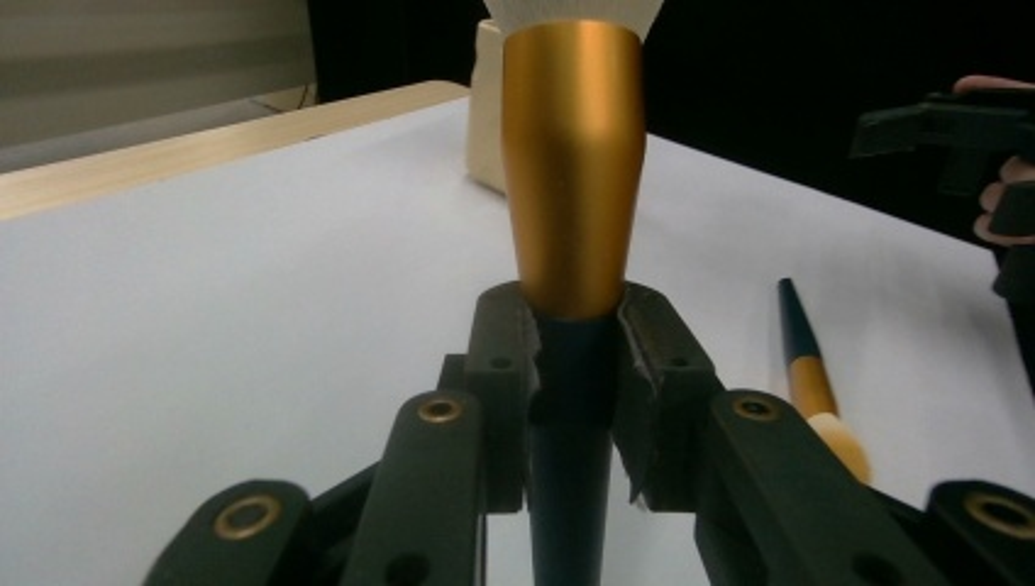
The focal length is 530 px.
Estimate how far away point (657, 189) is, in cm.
44.6
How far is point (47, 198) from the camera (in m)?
0.33
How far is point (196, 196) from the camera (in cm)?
32.3
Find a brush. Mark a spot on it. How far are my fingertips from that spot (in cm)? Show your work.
Where the fingertips would meet: at (563, 328), depth: about 11.4 cm
Brush: at (814, 399), depth: about 24.3 cm
Ahead = object depth - fingertip depth = 24.3 - 11.4 = 12.9 cm
Right of the fingertips: about 12.7 cm
Down from the fingertips: about 4.1 cm
Distance = sqrt(ahead^2 + right^2 + down^2) = sqrt(12.9^2 + 12.7^2 + 4.1^2) = 18.6 cm
